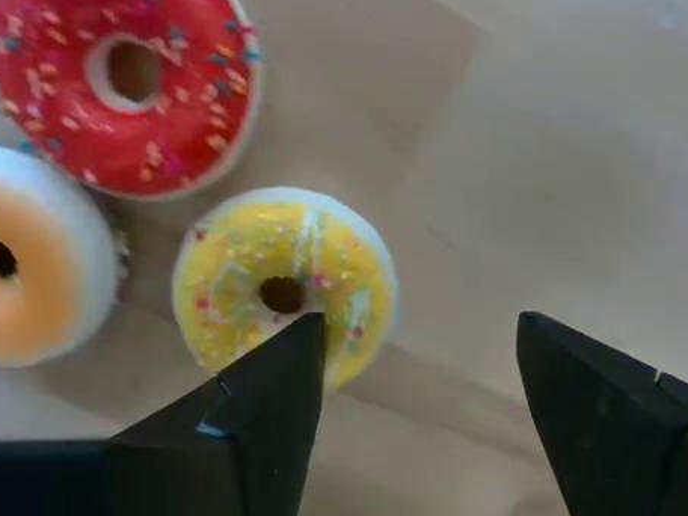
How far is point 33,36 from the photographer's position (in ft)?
0.303

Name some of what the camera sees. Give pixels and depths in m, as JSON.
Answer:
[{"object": "yellow sprinkled donut", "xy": [284, 282], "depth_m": 0.114}]

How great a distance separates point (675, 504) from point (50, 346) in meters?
0.121

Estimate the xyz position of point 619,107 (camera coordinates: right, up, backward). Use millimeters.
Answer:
(62, 34, -106)

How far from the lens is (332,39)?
0.345 feet

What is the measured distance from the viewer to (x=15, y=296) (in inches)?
4.36

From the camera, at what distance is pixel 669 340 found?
0.123 meters

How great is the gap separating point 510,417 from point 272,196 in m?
0.088

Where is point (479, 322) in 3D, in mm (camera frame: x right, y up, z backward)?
(35, -16, -124)

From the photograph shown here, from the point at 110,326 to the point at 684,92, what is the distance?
148 mm

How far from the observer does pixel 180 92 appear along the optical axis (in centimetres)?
9.6

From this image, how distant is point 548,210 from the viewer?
0.114 metres

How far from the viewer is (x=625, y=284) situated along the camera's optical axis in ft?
0.389

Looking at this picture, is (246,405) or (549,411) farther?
(549,411)

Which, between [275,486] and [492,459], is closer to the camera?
[275,486]

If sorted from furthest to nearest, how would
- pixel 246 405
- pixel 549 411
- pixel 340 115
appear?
pixel 340 115 > pixel 549 411 > pixel 246 405

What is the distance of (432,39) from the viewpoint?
0.341ft
